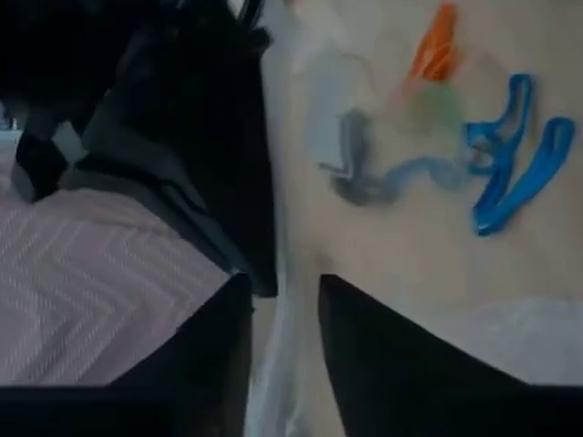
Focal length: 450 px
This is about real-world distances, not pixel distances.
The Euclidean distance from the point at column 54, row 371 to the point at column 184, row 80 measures 1.085 m.
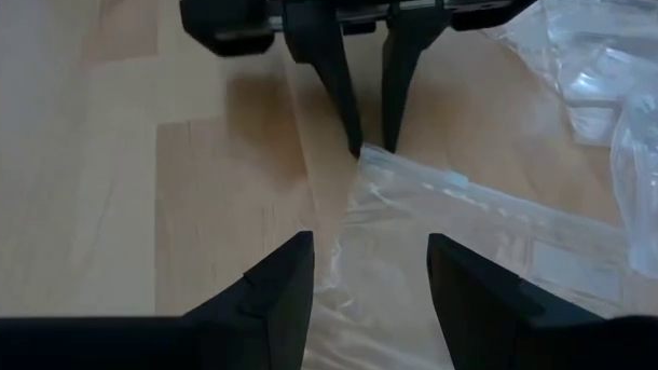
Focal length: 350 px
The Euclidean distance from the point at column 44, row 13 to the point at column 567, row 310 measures 0.359 m.
